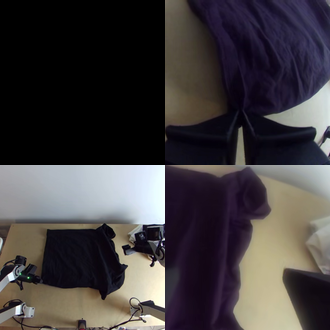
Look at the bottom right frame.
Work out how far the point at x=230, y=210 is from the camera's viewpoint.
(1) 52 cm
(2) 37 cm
2
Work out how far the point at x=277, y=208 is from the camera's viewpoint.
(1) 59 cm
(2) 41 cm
2
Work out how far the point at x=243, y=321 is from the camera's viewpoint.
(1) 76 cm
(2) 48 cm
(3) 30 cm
3
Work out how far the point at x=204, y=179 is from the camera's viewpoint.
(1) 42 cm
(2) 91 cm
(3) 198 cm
1
